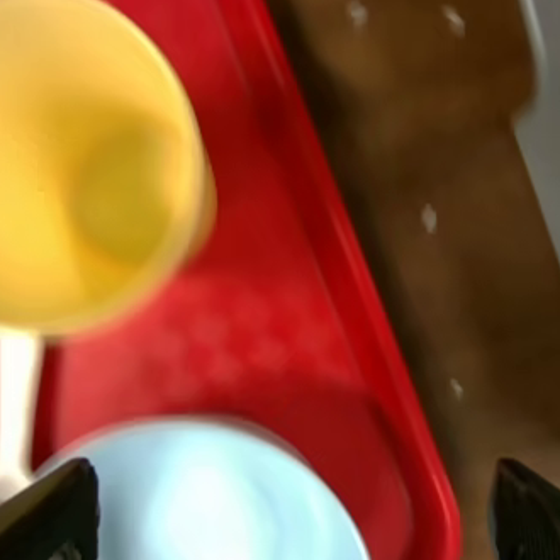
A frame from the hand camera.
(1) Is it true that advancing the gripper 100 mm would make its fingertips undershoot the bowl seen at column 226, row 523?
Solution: No.
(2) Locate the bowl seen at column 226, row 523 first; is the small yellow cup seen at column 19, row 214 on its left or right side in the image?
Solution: Left.
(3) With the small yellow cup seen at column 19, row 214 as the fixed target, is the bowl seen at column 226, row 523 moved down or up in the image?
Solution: Up.
